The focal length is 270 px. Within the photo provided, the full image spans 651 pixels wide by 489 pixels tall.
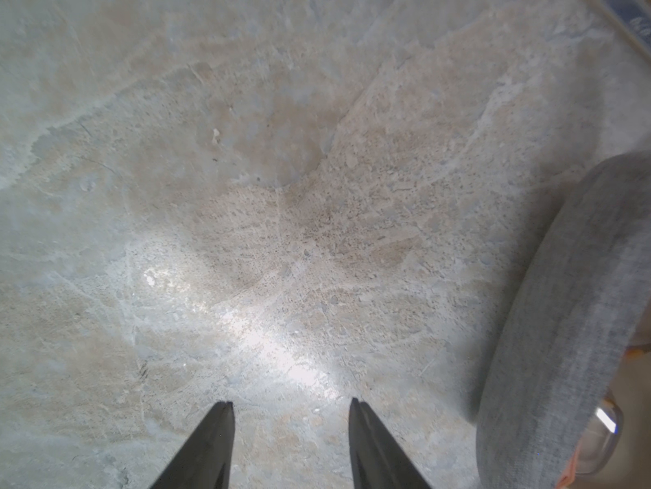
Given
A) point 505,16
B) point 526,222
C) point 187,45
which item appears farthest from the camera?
point 526,222

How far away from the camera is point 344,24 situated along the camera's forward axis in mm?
108

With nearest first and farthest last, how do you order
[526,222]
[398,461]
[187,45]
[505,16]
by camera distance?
[398,461], [187,45], [505,16], [526,222]

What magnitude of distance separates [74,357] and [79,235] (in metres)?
0.060

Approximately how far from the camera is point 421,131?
12.5cm

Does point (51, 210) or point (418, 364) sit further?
point (418, 364)

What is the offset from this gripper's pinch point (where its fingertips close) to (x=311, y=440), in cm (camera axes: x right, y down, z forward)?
(0.3, 5.7, 6.9)

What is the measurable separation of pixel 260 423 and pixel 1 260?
0.145m

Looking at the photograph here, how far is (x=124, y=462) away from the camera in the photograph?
139mm

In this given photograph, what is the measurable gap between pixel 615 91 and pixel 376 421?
166 millimetres

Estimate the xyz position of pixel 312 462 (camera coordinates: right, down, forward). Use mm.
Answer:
(-9, 129, 166)

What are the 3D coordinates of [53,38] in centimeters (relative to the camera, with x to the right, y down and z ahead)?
(-9.6, -6.9, 8.8)

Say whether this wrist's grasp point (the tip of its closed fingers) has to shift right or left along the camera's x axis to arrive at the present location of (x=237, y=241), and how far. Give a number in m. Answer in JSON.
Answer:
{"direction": "left", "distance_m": 0.029}

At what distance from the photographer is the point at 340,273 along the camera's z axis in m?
0.135

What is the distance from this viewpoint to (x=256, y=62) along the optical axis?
104 millimetres

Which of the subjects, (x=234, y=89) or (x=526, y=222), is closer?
(x=234, y=89)

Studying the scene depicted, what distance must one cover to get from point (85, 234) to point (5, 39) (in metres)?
0.067

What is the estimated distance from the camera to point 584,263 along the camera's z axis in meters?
0.137

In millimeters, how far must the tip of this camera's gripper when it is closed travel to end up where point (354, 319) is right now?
60

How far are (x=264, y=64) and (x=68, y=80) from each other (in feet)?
0.238

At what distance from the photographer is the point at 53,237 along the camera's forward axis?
0.103m

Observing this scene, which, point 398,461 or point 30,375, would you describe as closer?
point 398,461

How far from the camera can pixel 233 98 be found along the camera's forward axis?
106 mm

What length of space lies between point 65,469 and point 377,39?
257mm

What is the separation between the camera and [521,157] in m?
0.138

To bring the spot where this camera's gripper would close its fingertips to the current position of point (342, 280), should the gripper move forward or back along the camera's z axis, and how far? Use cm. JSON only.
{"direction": "forward", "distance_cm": 4.4}

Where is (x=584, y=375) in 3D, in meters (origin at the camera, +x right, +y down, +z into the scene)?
(0.115, 0.055, 0.134)
